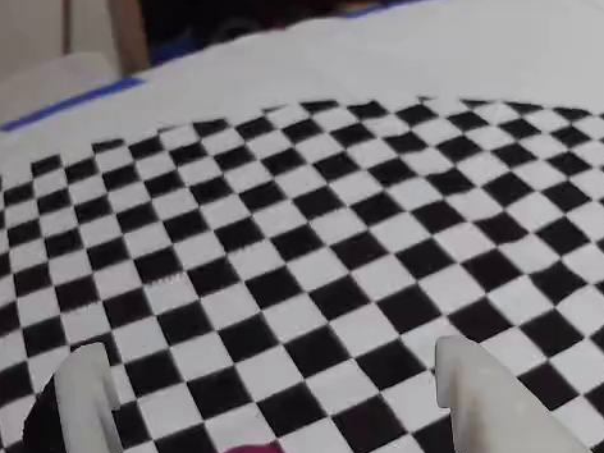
Input: How far do you reckon the checkered table at (429,232) is from the spot at (297,13)? Report lengths in m. Number only.
Output: 1.024
Input: Depth of the spot at (371,261) from the viewer? Report lengths in m. Number only.
Output: 0.297
Input: quick q: the checkered table at (429,232) under 0.7 metres from the cam? (Y/N)
Output: Y.
Input: Which one is closer up, the spot at (247,251) or the spot at (297,13)?
Output: spot at (247,251)
Input: Give the depth of the spot at (293,320) relative to the camera. Report lengths in m. Number only.
Output: 0.276
Input: Identify the one closer to the camera: the spot at (475,174) or the spot at (303,306).
Output: spot at (303,306)
